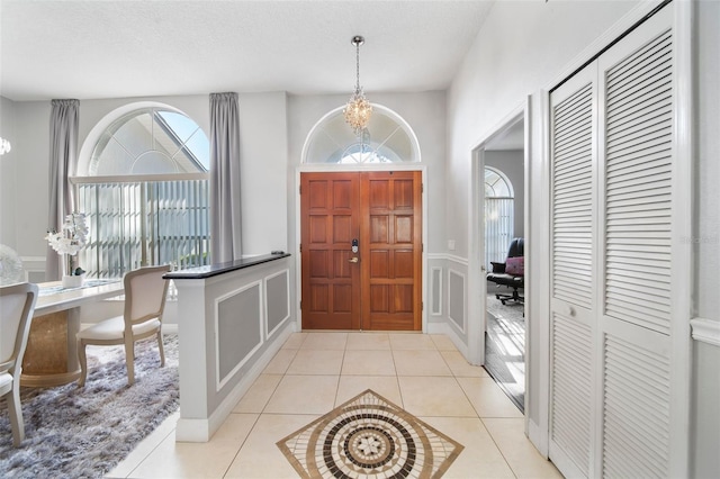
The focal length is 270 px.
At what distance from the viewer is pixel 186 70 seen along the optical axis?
3162mm

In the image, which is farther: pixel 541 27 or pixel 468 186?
pixel 468 186

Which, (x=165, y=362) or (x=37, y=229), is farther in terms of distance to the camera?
(x=37, y=229)

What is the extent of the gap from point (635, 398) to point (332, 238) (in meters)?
3.06

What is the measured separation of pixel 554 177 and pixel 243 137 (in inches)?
140

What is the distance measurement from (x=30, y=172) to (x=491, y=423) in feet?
20.7

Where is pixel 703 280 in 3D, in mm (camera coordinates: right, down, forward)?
(1102, 132, 873)

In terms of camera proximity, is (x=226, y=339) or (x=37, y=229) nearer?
(x=226, y=339)

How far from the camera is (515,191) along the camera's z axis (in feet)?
19.4

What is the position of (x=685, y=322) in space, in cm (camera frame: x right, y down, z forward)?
(108, 27, 90)

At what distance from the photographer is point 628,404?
1128 mm

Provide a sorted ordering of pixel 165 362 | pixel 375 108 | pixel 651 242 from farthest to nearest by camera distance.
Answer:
pixel 375 108
pixel 165 362
pixel 651 242

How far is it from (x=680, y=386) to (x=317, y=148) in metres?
3.78

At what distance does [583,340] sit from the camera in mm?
1371

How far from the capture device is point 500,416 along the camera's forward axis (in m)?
1.97

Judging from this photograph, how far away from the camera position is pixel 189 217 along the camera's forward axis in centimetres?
385

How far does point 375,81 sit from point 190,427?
383cm

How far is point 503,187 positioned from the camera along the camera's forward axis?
19.6 feet

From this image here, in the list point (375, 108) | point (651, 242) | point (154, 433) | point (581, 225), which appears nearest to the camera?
point (651, 242)

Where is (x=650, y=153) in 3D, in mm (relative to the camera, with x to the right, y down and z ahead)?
(1109, -328, 1038)

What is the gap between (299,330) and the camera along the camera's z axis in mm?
3713

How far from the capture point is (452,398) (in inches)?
85.6

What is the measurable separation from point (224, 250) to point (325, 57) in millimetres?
2607
